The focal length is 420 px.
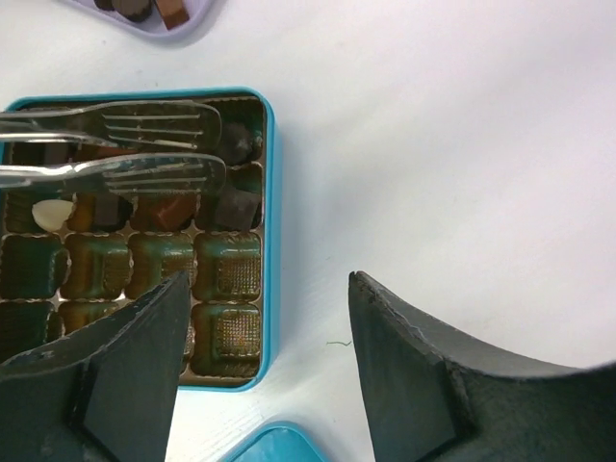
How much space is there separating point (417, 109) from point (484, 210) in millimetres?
87

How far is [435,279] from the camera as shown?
293 mm

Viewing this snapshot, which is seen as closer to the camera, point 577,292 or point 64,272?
point 64,272

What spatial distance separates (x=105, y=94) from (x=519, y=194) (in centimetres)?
28.7

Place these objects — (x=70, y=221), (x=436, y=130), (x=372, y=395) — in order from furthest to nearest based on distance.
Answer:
(x=436, y=130) > (x=70, y=221) > (x=372, y=395)

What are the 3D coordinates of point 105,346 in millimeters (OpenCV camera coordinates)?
(-40, 22, 78)

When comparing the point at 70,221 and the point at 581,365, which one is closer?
the point at 70,221

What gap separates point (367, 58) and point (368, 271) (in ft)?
0.53

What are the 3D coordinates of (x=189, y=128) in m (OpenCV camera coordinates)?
(-0.075, -0.065, 0.258)

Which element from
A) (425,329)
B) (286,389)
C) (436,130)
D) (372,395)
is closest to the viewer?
(425,329)

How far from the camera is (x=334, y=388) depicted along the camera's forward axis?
282 mm

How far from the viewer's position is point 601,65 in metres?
0.32

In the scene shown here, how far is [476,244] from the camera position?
29.6 centimetres

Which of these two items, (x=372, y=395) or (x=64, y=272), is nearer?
(x=372, y=395)

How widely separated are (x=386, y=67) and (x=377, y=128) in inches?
1.92

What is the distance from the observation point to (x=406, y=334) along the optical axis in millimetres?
90

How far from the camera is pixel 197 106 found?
0.828 feet

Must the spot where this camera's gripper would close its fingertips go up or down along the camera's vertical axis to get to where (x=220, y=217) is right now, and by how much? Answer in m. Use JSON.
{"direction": "up", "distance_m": 0.026}

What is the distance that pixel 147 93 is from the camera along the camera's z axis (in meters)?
0.26

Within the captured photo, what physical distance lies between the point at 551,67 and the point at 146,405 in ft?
1.14

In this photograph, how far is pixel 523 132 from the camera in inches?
12.16

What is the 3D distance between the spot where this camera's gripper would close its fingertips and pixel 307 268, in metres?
0.15

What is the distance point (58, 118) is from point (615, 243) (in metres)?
0.35

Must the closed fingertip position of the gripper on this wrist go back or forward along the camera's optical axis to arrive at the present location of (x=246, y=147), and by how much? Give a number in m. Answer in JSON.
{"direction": "forward", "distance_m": 0.125}

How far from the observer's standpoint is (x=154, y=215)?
0.26 metres

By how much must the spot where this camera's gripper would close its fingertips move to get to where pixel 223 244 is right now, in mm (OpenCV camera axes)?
(-41, -8, 120)

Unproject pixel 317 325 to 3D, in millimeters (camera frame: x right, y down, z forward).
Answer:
(6, 66, 289)
